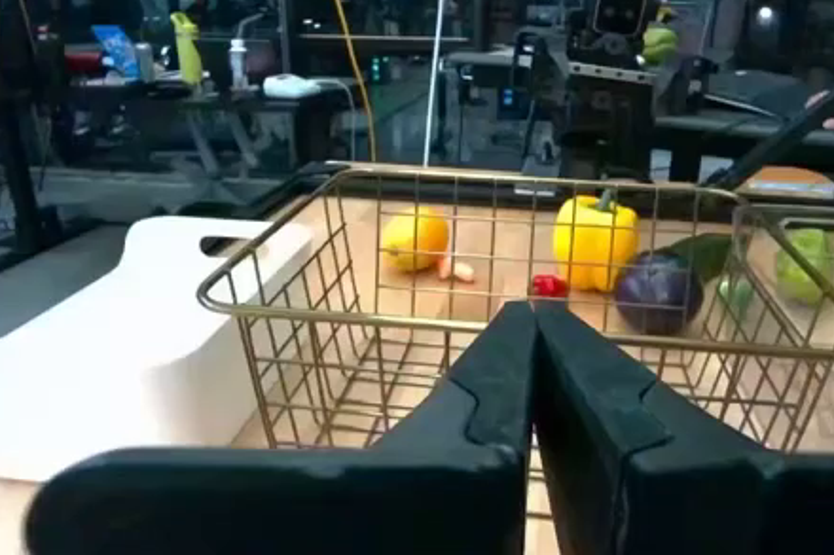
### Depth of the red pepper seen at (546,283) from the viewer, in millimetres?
518

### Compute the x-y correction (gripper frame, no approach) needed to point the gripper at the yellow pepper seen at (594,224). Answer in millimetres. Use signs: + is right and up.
83, -121

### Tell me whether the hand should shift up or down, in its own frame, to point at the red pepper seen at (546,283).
down

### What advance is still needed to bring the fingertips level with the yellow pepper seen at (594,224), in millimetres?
381

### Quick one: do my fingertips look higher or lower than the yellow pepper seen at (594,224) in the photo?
lower

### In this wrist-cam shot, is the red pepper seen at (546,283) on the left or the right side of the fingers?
right

